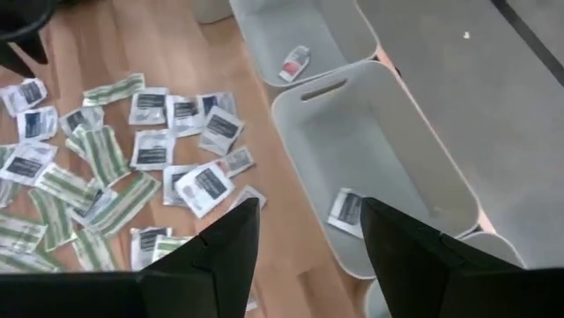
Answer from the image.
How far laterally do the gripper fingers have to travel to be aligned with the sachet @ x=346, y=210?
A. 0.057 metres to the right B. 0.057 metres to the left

A.

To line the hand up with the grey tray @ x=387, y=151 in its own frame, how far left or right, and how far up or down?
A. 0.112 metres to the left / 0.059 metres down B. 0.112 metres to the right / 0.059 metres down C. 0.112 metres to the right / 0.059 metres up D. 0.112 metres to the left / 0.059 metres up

B.

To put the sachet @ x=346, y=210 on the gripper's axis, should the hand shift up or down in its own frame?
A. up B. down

B.

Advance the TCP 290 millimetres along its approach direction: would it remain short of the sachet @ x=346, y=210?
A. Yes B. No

B.

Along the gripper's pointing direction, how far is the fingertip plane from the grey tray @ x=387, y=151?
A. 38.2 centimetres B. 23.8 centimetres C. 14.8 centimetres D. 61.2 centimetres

B.

